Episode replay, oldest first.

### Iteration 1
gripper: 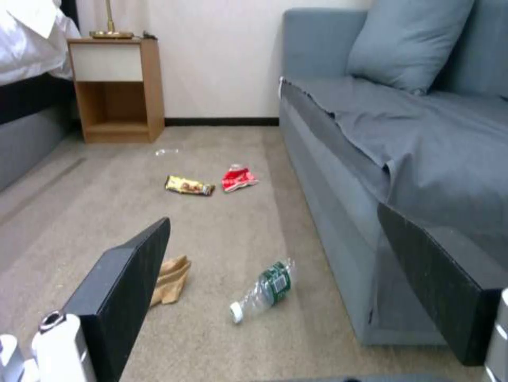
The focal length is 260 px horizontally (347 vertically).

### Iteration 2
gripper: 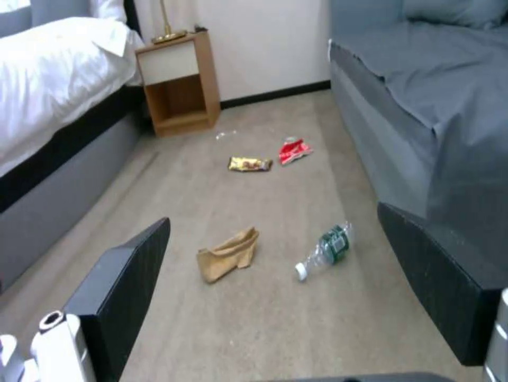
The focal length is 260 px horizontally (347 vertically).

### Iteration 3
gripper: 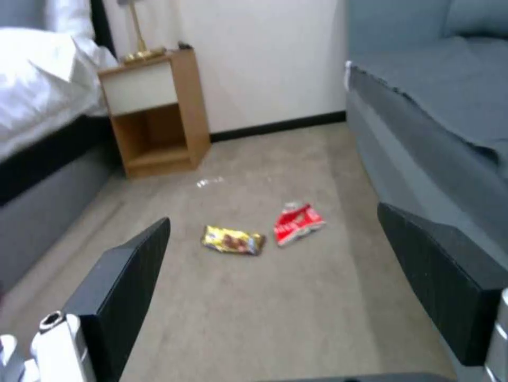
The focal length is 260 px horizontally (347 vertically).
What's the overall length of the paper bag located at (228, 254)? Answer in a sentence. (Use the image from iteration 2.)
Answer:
Tip to tip, the paper bag located at (228, 254) measures about 17.2cm.
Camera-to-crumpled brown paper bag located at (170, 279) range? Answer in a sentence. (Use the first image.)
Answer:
The range from the camera to the crumpled brown paper bag located at (170, 279) is 63.5cm.
